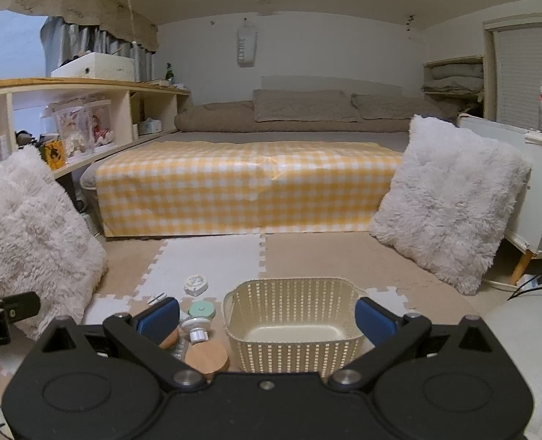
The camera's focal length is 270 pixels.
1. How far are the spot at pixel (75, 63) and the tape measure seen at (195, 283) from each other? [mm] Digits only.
943
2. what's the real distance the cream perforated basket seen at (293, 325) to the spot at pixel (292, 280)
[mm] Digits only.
88
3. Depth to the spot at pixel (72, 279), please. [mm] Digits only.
425
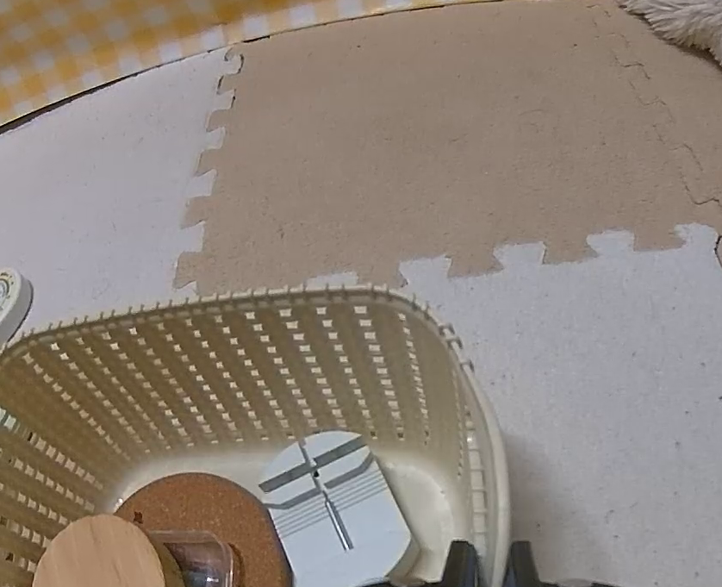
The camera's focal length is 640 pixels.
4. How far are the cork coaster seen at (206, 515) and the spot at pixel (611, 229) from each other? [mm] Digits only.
236
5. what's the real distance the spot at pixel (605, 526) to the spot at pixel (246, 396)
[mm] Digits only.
144
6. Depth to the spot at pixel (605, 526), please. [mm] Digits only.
220
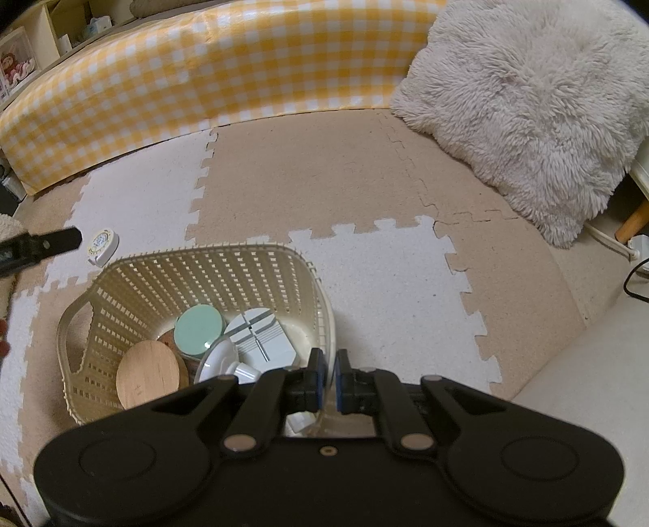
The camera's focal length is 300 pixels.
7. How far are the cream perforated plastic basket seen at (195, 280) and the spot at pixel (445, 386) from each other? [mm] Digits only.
209
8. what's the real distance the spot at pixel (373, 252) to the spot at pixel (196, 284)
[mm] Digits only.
174
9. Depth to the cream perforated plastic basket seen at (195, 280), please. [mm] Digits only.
229
